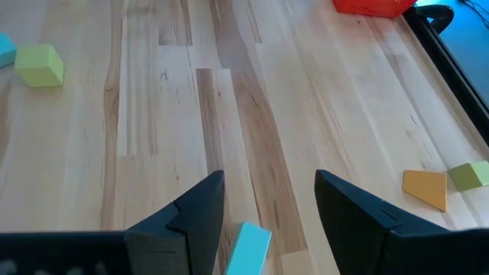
If the image is read out row by row starting from the top, is the teal block at pixel <248, 257> reached after the light green block at pixel <40, 67>?
Answer:
Yes
To get the light green block at pixel <40, 67> sliding away from the teal block at pixel <248, 257>, which side of it do I hit, right or left, camera view?
Answer:
Right
Which way does the light green block at pixel <40, 67> slide in the picture if it's pulled toward the teal block at pixel <248, 257>, right or left?
Answer:
Right
To crop the light green block at pixel <40, 67> out of the photo while keeping the teal block at pixel <248, 257>, which edge should you trim from: bottom or top?
Answer:
Top
